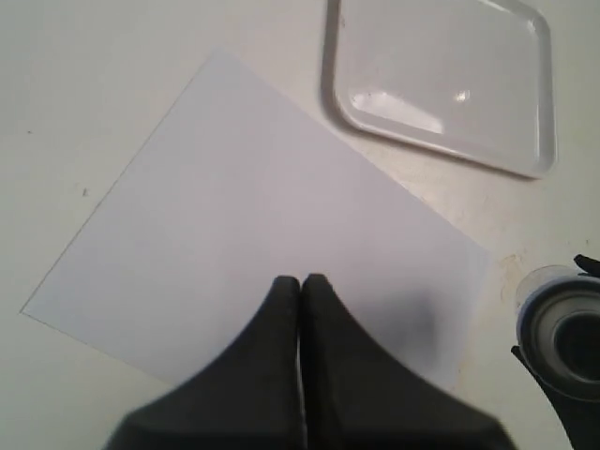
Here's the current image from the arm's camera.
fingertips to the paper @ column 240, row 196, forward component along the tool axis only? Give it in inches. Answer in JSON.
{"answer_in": 8.0}
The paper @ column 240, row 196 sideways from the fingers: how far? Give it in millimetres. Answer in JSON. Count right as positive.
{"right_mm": -42}
